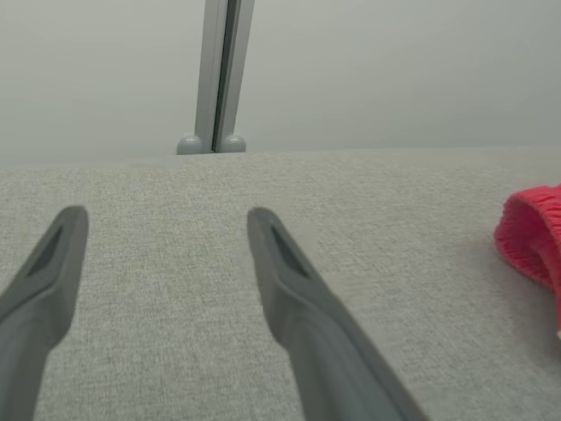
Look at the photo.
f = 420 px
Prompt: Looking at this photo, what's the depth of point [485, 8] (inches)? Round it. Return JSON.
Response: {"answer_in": 26}

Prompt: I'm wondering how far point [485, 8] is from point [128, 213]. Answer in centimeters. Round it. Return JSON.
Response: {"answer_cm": 65}

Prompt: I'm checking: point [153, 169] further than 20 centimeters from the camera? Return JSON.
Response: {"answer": true}

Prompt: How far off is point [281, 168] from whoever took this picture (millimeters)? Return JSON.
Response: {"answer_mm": 337}

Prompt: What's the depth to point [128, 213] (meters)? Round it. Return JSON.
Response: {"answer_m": 0.25}

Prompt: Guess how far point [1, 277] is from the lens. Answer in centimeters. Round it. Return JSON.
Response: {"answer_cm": 18}

